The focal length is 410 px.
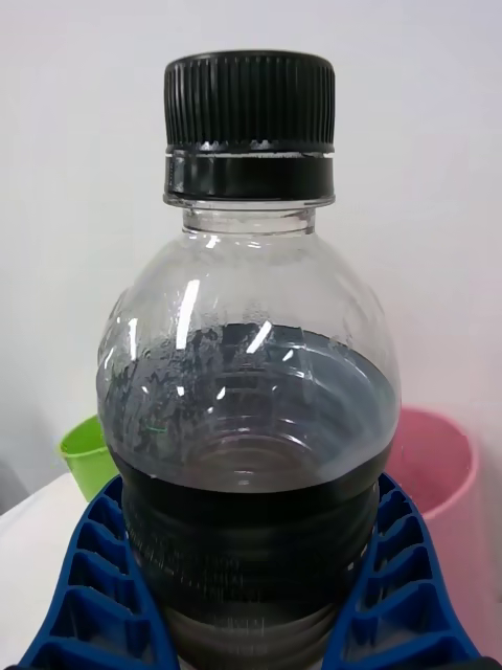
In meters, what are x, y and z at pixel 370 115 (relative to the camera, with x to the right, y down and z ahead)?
(0.097, -0.174, 0.319)

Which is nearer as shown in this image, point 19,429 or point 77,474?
point 77,474

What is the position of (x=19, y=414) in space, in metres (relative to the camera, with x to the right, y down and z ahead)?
(-0.577, 0.193, 1.035)

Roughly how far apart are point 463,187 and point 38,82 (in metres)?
0.55

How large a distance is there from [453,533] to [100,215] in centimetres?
53.3

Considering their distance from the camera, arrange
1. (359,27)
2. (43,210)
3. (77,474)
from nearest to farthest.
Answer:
(359,27), (77,474), (43,210)

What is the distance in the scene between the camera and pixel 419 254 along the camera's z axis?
33.4cm

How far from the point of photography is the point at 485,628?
0.29 m

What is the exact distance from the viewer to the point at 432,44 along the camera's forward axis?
0.28 meters

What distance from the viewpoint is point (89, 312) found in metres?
0.67

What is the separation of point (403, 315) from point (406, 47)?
0.20 m

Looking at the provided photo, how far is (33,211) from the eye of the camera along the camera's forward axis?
65.6cm

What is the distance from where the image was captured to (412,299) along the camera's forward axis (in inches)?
13.79

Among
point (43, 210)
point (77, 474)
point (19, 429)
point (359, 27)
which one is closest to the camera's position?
point (359, 27)

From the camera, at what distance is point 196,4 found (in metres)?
0.37

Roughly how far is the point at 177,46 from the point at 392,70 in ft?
0.72

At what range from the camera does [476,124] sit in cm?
28.2

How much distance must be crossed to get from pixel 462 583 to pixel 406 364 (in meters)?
0.17

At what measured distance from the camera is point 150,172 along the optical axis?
477 mm

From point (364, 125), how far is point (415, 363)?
206 millimetres

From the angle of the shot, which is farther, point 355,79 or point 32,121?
point 32,121

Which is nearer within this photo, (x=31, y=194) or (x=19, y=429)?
(x=31, y=194)

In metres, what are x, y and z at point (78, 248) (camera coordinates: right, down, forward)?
(-0.253, -0.135, 0.618)
